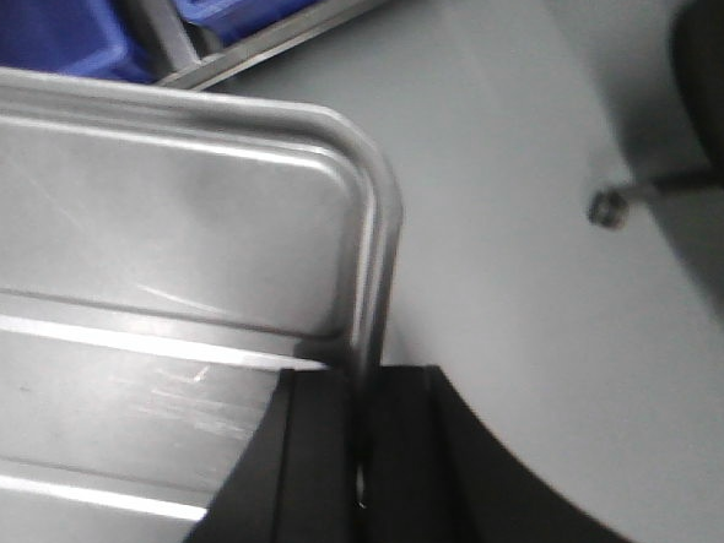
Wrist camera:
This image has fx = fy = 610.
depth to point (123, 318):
14.2 cm
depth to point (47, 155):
13.2 cm
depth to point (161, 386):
14.5 cm
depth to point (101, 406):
14.8 cm
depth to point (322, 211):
13.0 cm
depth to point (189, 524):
16.0 cm
